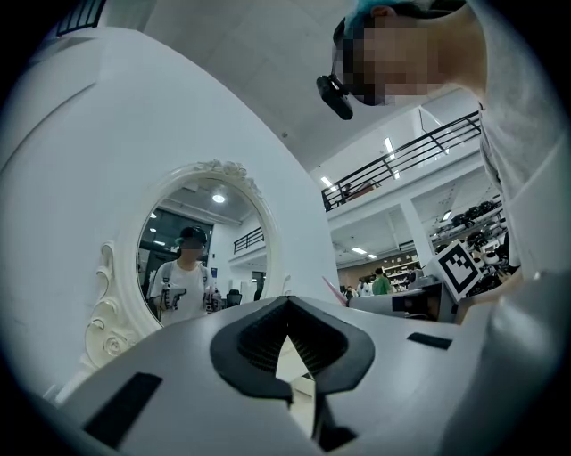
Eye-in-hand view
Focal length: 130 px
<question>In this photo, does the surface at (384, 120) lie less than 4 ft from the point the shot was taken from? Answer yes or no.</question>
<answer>no</answer>
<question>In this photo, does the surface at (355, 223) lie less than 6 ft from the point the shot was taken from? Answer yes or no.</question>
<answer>no</answer>
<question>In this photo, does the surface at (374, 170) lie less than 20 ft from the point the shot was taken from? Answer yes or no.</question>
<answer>yes</answer>
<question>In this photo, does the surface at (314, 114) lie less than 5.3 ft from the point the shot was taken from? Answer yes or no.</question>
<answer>no</answer>
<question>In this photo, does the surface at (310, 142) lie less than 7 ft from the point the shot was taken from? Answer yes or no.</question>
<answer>no</answer>
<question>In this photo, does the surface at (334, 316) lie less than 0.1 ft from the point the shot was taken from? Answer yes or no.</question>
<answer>no</answer>
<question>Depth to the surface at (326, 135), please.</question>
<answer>11.6 ft</answer>
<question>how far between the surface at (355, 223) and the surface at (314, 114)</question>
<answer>10.6 ft</answer>
